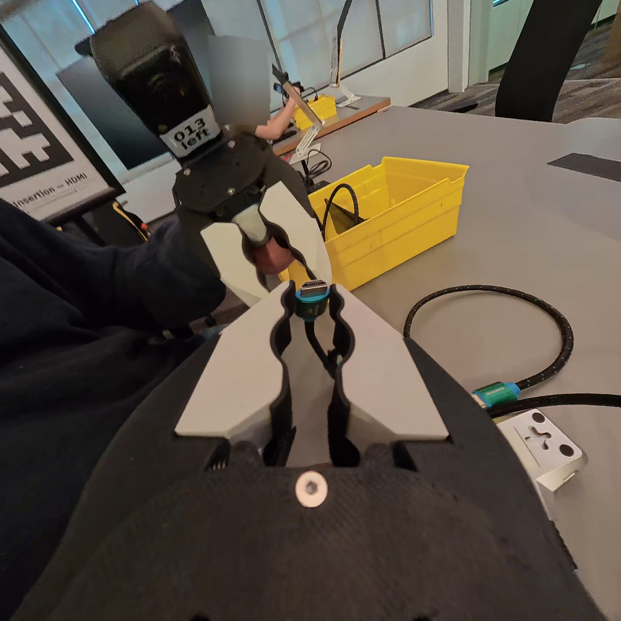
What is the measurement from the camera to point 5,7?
10.310 ft

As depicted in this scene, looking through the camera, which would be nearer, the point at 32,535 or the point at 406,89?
the point at 32,535

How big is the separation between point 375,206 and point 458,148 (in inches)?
14.17

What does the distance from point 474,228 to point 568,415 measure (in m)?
0.309

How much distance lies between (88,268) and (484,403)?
44.4 centimetres

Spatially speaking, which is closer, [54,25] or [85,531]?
[85,531]

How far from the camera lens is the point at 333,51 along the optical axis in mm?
1847

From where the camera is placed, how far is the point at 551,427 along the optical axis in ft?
0.591

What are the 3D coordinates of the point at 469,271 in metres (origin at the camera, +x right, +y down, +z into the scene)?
(0.218, -0.053, 0.356)

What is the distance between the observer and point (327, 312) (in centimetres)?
39.7

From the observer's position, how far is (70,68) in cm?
266.2

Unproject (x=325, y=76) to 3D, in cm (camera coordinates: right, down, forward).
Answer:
(23.7, -361.3, 401.7)

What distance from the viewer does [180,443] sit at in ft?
0.199

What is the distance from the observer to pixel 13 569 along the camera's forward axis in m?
0.163

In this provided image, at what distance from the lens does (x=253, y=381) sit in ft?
0.250

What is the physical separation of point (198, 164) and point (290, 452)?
0.895 feet

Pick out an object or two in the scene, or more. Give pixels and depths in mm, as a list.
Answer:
- green HDMI plug [310, 302]: 134 mm
- yellow bin [396, 214]: 353 mm
- grey table [504, 268]: 340 mm

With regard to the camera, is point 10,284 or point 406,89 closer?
point 10,284
